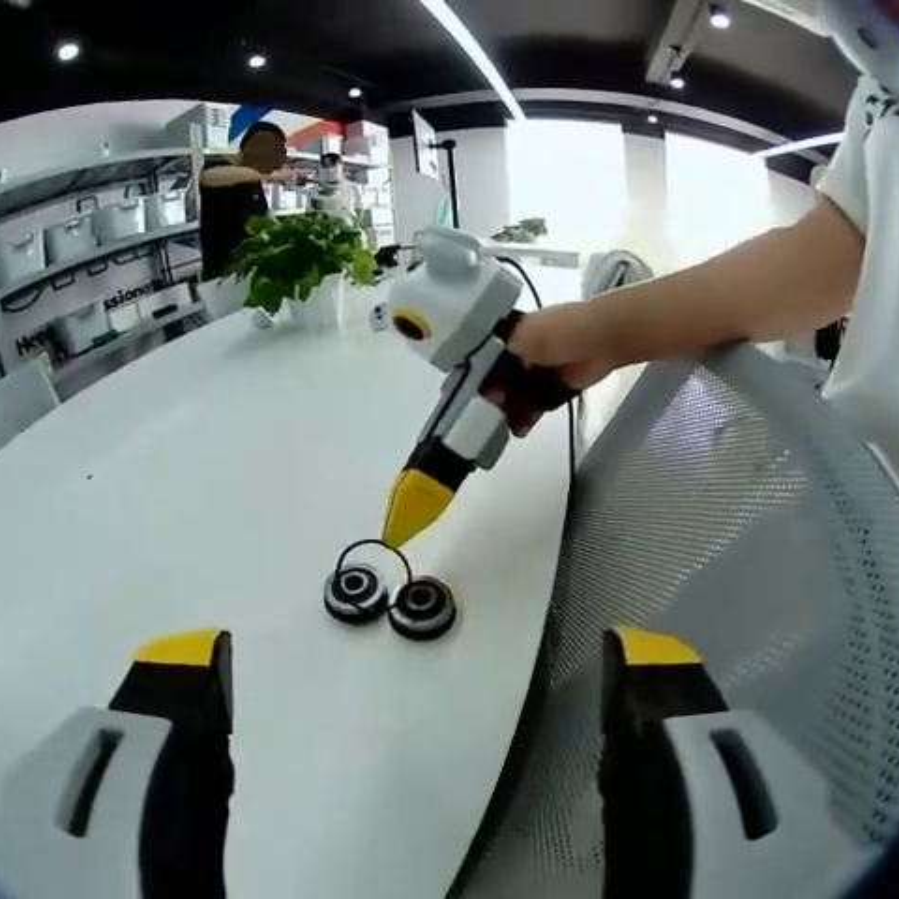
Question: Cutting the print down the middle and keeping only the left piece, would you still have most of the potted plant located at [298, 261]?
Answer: Yes.

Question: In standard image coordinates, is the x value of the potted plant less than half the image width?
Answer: Yes.

